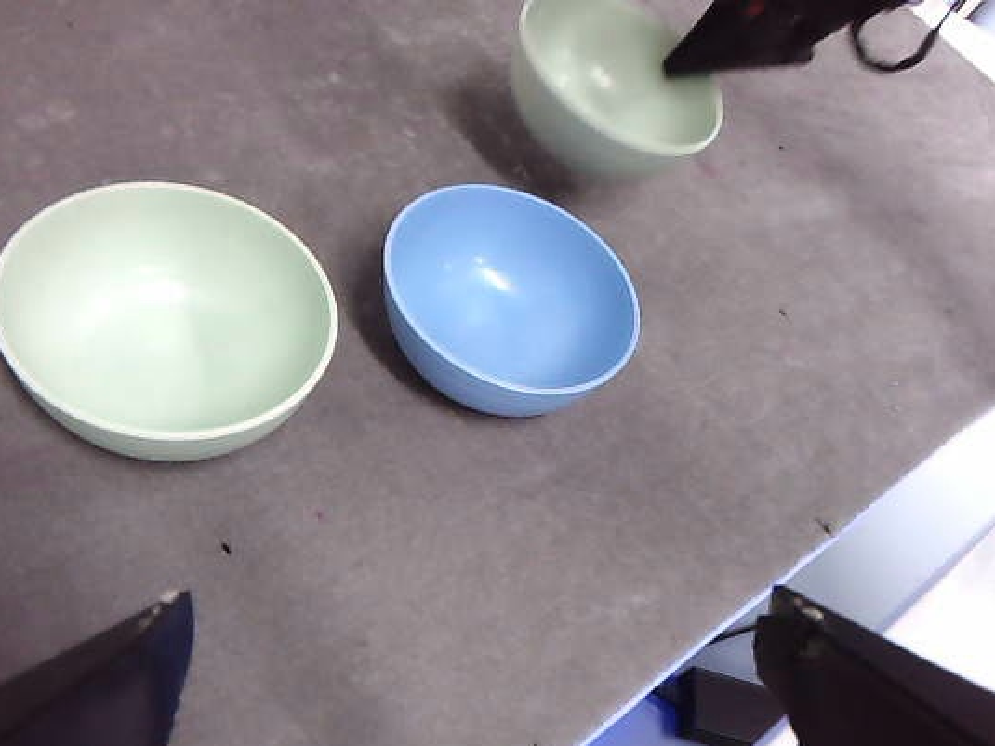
**To get my fingers lined up with the blue bowl seen at (514,315), which way and how far do I move sideways? Give it in centimeters.**
Estimate: 1.9 cm right.

**left/right distance from the fingertips to the top green bowl seen at (159,311)
Give it in centimeters.**
My estimate is 15.5 cm left.

**Along the line the hand is pointing, how far ahead of the fingertips does the blue bowl seen at (514,315) lie? Give it in centimeters.**
The blue bowl seen at (514,315) is 36.3 cm ahead.

